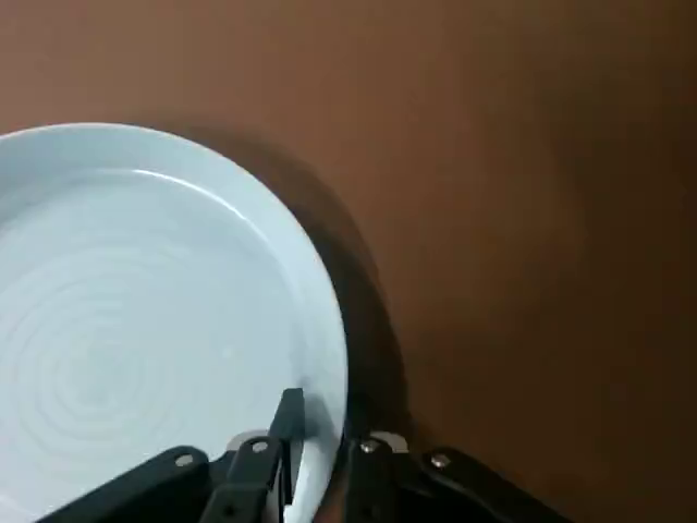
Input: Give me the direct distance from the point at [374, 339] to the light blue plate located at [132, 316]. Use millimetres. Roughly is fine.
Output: 93 mm
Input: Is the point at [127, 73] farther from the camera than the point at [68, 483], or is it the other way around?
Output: the point at [127, 73]
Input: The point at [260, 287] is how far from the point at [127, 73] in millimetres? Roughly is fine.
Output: 111 mm
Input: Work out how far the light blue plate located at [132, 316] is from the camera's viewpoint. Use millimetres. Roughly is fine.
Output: 161 mm
